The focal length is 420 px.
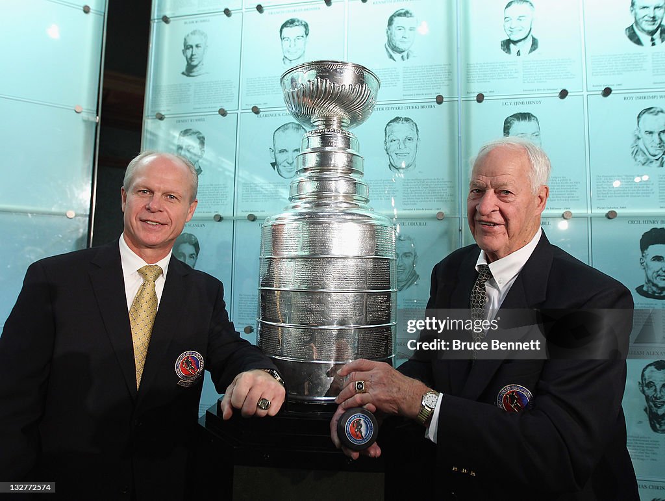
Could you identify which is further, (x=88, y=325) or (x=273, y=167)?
(x=273, y=167)

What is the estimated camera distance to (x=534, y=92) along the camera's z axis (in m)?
2.12

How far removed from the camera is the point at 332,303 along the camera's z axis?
1374mm

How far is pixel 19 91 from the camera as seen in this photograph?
226 cm

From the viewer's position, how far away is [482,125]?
2152 mm

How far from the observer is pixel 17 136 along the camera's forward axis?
224cm

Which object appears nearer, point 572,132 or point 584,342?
point 584,342

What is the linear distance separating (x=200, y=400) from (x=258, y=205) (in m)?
1.19

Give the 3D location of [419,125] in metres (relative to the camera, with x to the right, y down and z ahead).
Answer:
(0.46, -0.66, 2.21)

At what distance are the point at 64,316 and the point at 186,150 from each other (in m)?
1.37

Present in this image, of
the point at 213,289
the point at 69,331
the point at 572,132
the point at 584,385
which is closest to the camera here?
the point at 584,385

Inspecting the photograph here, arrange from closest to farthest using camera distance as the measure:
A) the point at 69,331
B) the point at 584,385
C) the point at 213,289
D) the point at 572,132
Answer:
the point at 584,385 → the point at 69,331 → the point at 213,289 → the point at 572,132

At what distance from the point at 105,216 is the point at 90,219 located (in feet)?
0.27

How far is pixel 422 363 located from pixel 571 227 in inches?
42.2

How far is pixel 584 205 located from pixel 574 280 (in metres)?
0.93

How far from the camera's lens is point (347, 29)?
2.31 metres

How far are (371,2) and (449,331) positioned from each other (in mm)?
1850

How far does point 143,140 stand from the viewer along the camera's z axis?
8.21ft

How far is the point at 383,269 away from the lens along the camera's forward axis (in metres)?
1.47

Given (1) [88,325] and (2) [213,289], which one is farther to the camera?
(2) [213,289]

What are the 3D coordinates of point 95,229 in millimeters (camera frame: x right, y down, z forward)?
(-1343, -118, 2371)

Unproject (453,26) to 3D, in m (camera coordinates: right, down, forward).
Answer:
(0.64, -1.18, 2.21)

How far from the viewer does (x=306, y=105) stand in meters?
1.54
